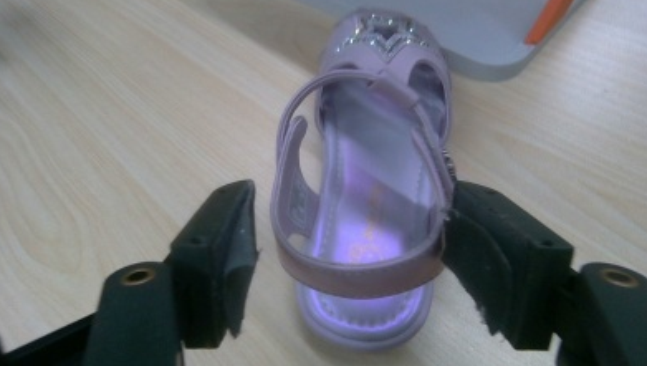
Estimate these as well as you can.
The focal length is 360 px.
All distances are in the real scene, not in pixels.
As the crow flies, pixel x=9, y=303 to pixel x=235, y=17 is 223 mm.
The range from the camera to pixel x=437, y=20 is 230 mm.
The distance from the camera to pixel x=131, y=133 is 214 mm.
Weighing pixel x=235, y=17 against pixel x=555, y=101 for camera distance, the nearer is pixel x=555, y=101.
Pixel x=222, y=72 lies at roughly 236 mm from the camera.
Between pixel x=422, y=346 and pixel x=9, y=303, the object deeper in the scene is pixel x=9, y=303.
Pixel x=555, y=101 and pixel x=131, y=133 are 243 mm apart.
